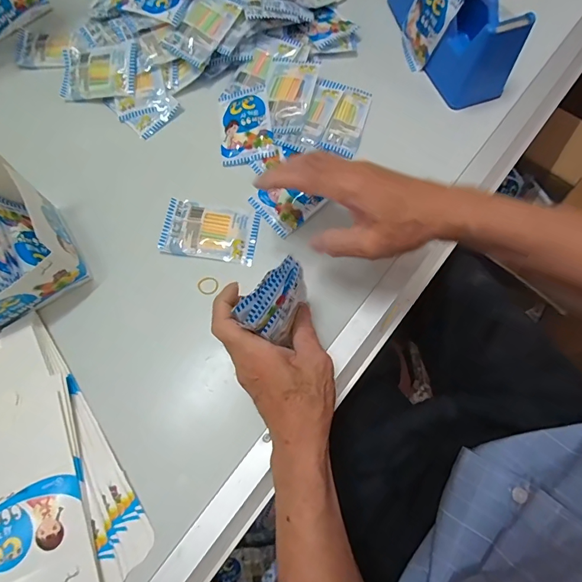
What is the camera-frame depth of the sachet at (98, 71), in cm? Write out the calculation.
Opposite edges: (64, 71), (137, 71)
True size across the line of sight ≈ 9.0 cm
Size in the image = 137 - 64 = 73 px
Focal length ≈ 390 px
Depth = focal length × true size / size in the image = 390 × 9.0 / 73 = 48.1 cm
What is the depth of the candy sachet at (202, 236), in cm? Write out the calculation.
Opposite edges: (162, 225), (256, 244)
True size across the line of sight ≈ 10.4 cm
Size in the image = √((256 - 162)² + (244 - 225)²) = 96 px
Depth = focal length × true size / size in the image = 390 × 10.4 / 96 = 42.2 cm
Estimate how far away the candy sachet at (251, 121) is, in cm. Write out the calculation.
Opposite edges: (247, 88), (247, 164)
True size across the line of sight ≈ 9.0 cm
Size in the image = 164 - 88 = 76 px
Depth = focal length × true size / size in the image = 390 × 9.0 / 76 = 46.2 cm
